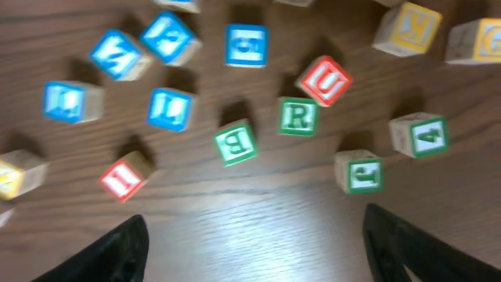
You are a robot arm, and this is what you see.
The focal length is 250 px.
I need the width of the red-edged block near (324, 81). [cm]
3.4

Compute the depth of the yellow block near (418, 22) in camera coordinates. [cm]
19.2

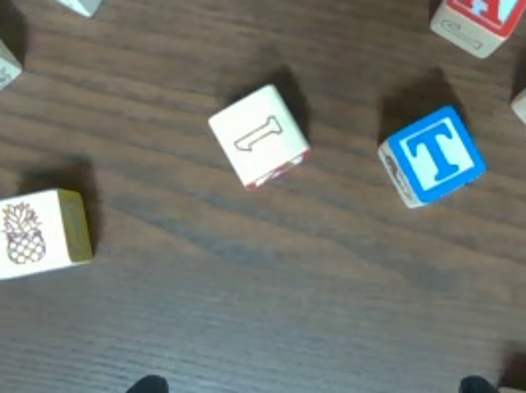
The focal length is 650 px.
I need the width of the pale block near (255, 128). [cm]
2.9

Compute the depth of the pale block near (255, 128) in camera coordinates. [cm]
25.2

